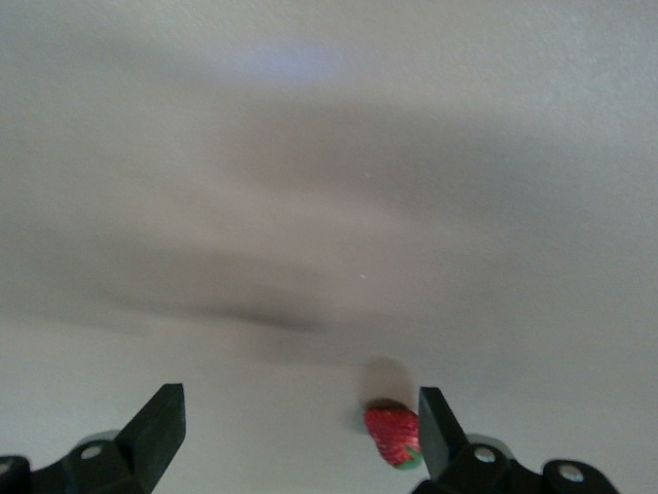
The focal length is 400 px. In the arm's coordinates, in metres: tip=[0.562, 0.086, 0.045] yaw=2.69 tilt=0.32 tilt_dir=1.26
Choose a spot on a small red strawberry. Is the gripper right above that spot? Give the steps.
Small red strawberry: pixel (392, 426)
Going straight down, the gripper lands at: (305, 323)
Offset right in the image ≈ 0.046 m
Offset up in the image ≈ -0.060 m
Image right, in the arm's axes = (cos(yaw), sin(yaw)) = (cos(2.69), sin(2.69)) = (-0.900, 0.436)
Image up, in the arm's axes = (-sin(yaw), cos(yaw)) = (-0.436, -0.900)
Move = offset right × image right + offset up × image up = 0.046 × (-0.900, 0.436) + (-0.060) × (-0.436, -0.900) = (-0.015, 0.074) m
Target = tip + move = (0.562, 0.086) + (-0.015, 0.074) = (0.547, 0.160) m
Distance to move = √((-0.015)² + 0.074²) = 0.076 m
Lined up (within 0.02 m)? 0.076 ≥ 0.02, so no
